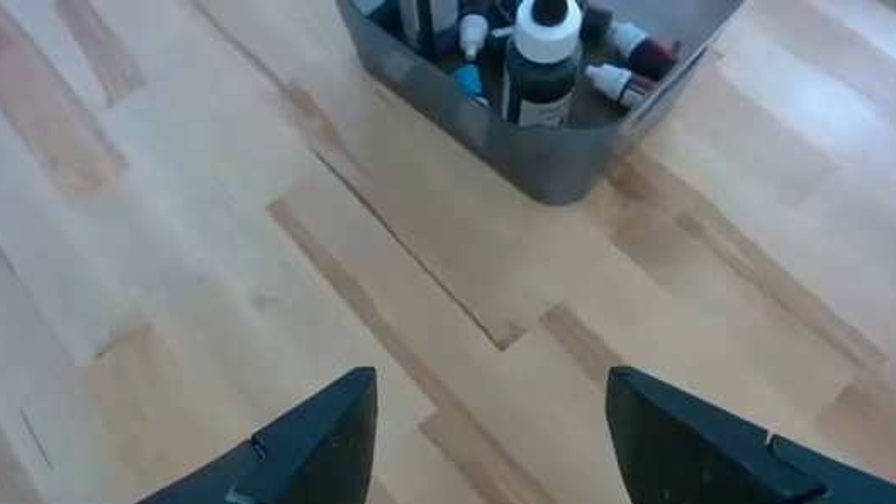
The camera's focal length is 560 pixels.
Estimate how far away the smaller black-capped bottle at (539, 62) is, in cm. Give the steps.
Actual size: about 3.4 cm
Edge pixels: (504, 60), (579, 65)
Apparent size = sqrt((579 - 504)^2 + (65 - 60)^2) = 75 px
Depth = focal length * actual size / apparent size = 560 * 3.4 / 75 = 25.4 cm
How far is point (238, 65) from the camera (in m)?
0.359
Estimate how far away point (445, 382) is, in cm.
28.7
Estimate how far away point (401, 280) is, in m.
0.306
